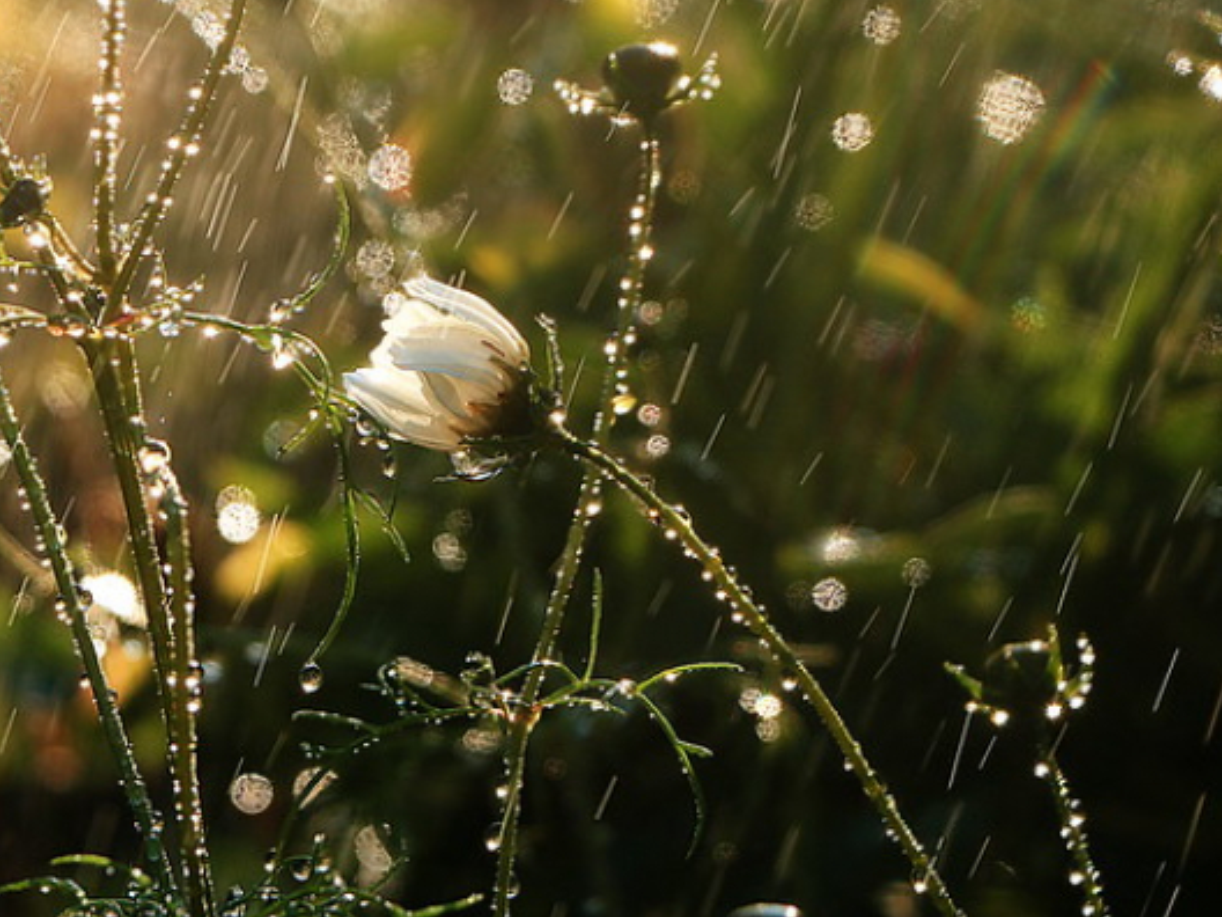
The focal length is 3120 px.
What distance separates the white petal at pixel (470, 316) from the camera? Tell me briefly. The white petal at pixel (470, 316) lies at roughly 486 millimetres from the camera.
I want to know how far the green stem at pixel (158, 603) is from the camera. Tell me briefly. The range from the camera to the green stem at pixel (158, 603) is 444 millimetres.
